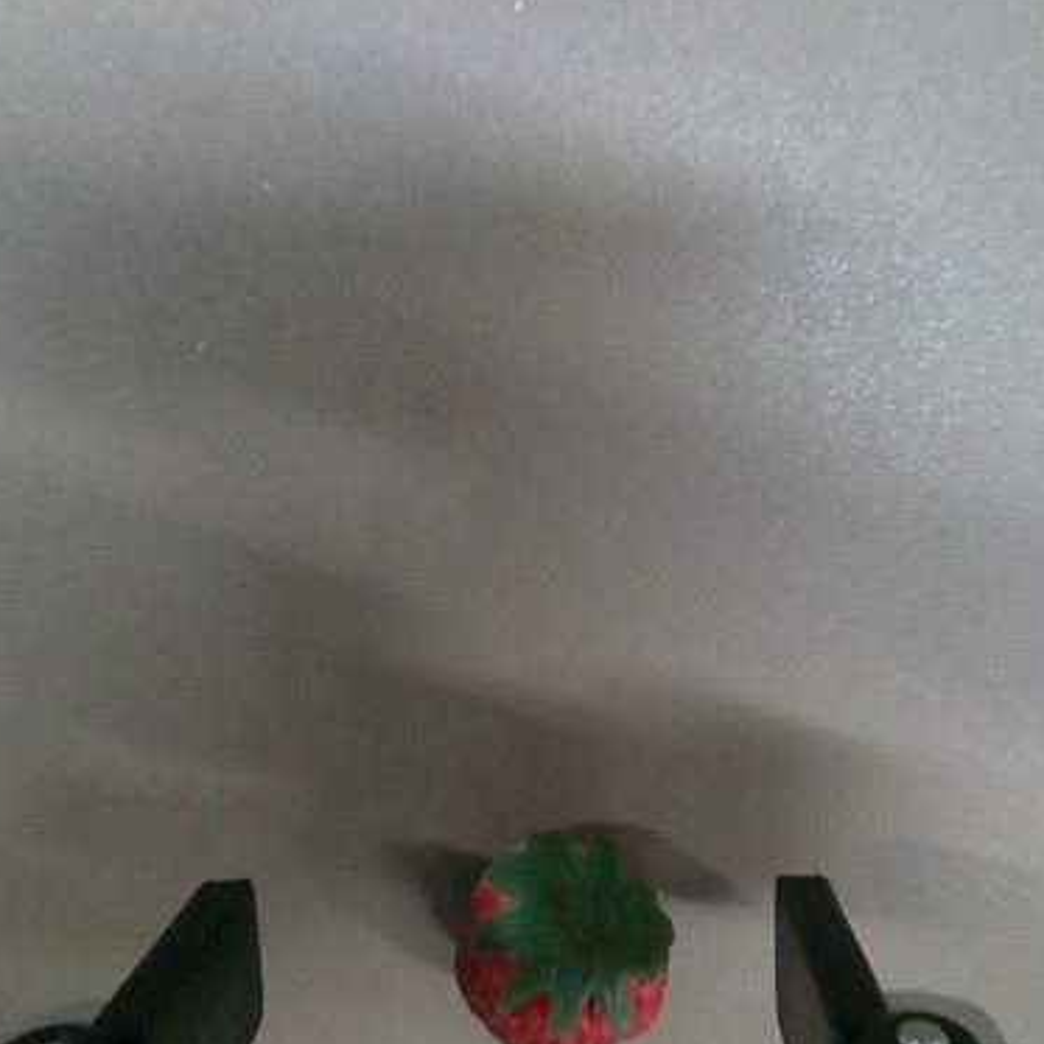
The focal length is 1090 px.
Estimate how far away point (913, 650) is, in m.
0.17
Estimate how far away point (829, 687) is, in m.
0.17
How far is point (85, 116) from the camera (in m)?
0.15
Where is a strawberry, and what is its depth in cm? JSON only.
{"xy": [566, 939], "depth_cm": 16.1}
